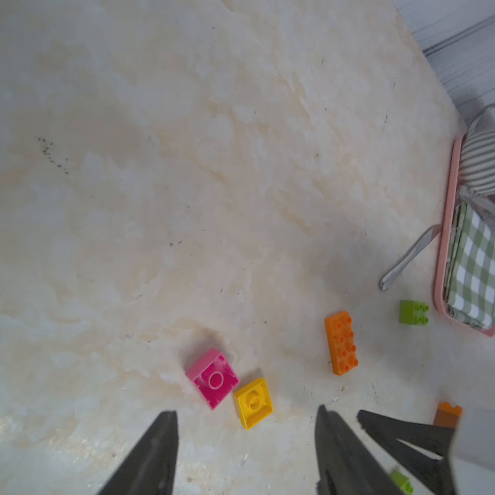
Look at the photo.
What lateral offset separates the small magenta plastic brick at pixel column 213, row 377 from the gripper's fingertips?
Answer:
2.3 cm to the left
If the hand keeps moving straight where it points, how far until the fingertips are level with the small magenta plastic brick at pixel column 213, row 377?
Answer:
~10.5 cm
